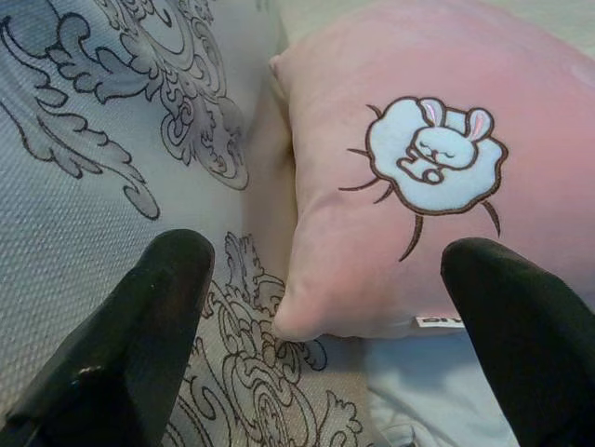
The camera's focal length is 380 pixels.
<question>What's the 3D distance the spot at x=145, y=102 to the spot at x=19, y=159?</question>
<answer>8.9 cm</answer>
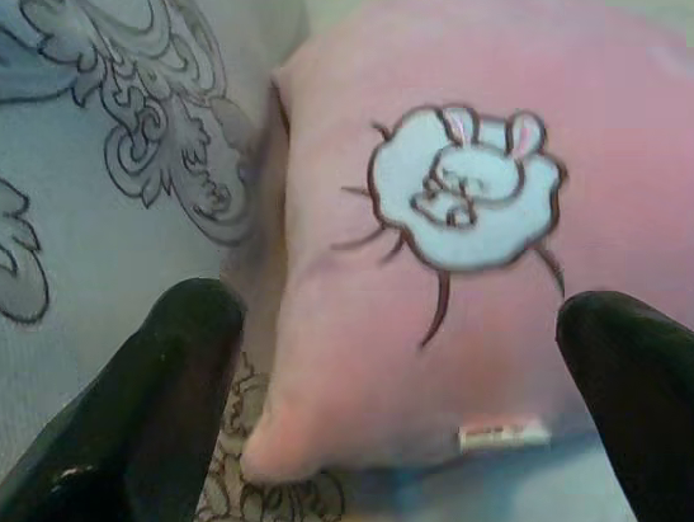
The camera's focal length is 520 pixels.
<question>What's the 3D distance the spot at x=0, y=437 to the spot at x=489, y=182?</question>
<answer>18.2 cm</answer>
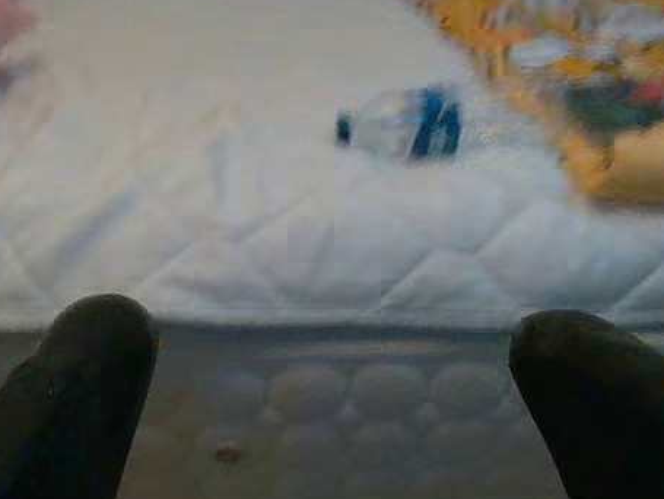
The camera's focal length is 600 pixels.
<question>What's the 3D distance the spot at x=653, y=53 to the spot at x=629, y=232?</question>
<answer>41.7 cm</answer>
